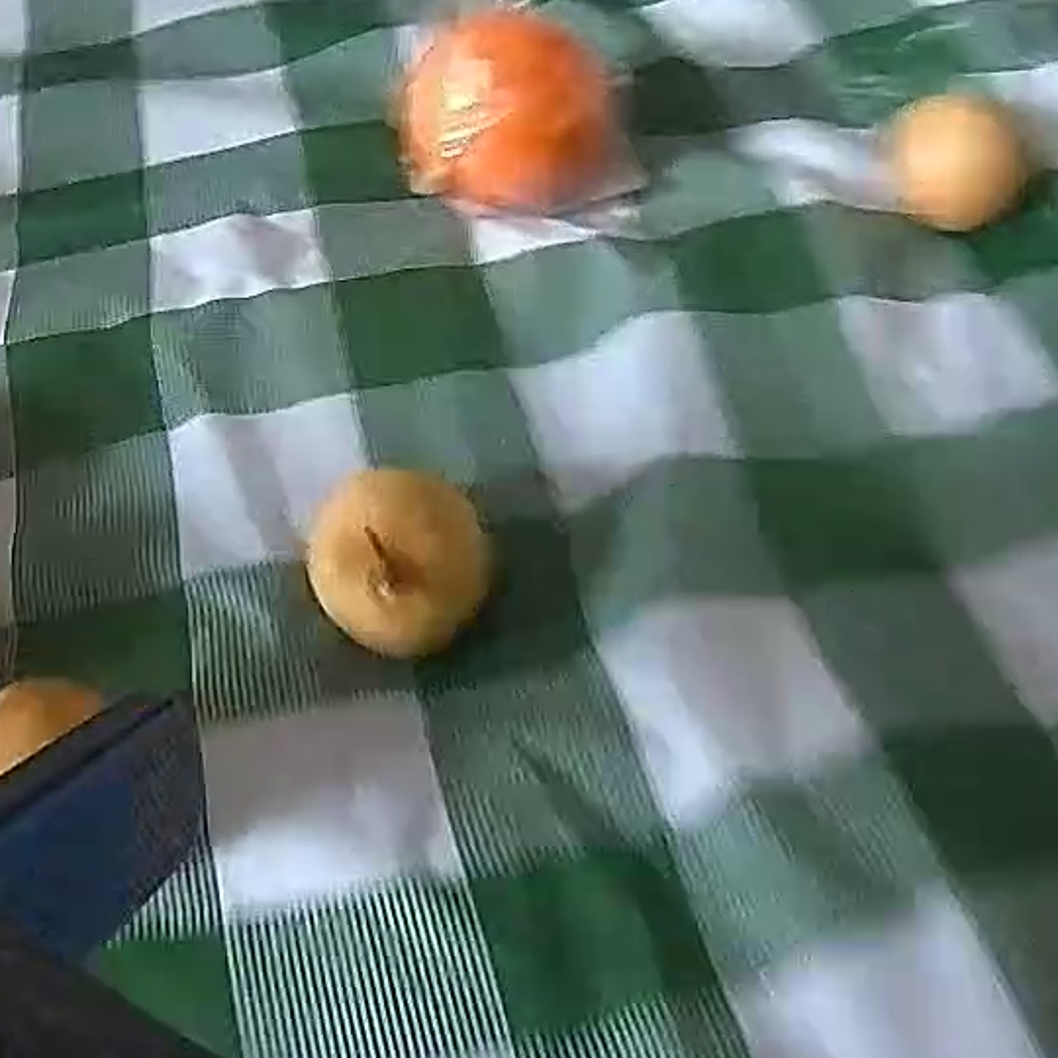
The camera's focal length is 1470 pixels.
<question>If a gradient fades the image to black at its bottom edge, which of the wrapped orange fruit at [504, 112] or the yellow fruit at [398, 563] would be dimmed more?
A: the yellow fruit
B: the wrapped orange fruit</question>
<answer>A: the yellow fruit</answer>
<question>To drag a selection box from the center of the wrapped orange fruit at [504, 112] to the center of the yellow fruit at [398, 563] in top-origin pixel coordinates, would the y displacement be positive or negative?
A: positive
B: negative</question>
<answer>A: positive</answer>
